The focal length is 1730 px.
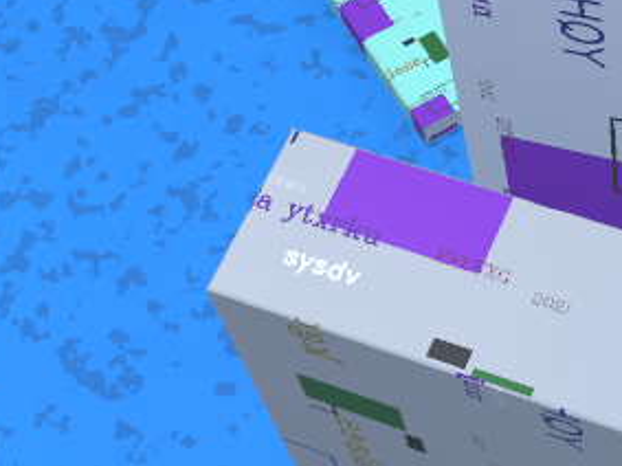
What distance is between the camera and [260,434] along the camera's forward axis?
2.297ft

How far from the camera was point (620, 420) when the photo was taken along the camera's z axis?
1.500 ft

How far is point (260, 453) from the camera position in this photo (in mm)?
696

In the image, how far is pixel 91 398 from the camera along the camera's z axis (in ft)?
2.37
